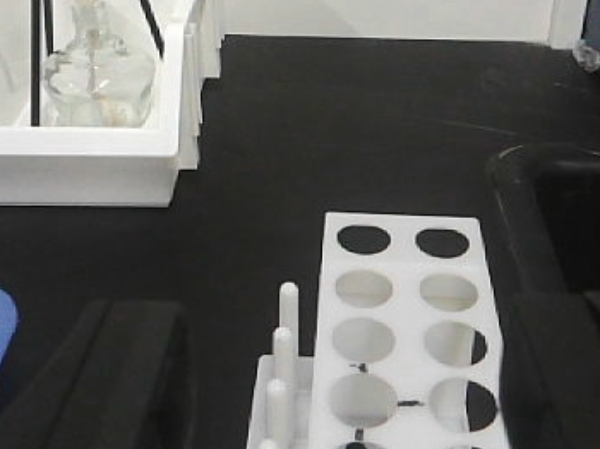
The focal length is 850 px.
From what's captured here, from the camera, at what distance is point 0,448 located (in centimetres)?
8.9

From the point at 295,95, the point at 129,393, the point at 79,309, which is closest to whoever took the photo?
the point at 129,393

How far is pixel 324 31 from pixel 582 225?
0.296m

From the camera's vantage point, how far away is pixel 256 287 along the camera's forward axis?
0.490 meters

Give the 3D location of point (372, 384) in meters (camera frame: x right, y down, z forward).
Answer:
(0.025, 0.055, 0.302)

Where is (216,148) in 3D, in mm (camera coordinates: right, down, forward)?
(-59, -54, 608)

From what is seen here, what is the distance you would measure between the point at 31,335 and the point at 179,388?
37.8cm

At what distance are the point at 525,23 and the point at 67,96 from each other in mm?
410

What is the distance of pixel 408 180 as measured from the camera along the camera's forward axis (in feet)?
1.892

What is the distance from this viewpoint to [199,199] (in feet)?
1.833

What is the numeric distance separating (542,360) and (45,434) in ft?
0.182

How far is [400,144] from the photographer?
61.3 centimetres

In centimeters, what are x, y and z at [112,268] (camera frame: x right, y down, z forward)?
(-10.8, 2.5, 50.5)

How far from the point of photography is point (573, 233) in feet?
2.006

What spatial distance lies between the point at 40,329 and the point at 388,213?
0.217 metres

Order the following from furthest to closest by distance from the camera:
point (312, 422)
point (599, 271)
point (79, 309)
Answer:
point (599, 271)
point (79, 309)
point (312, 422)

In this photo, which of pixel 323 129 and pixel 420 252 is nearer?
pixel 420 252

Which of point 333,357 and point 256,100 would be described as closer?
point 333,357

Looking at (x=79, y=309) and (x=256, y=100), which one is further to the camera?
(x=256, y=100)

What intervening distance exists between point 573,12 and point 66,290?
492 millimetres

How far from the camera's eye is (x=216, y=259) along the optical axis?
1.673 ft

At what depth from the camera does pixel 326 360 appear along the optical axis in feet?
1.019

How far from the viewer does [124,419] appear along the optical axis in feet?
0.306
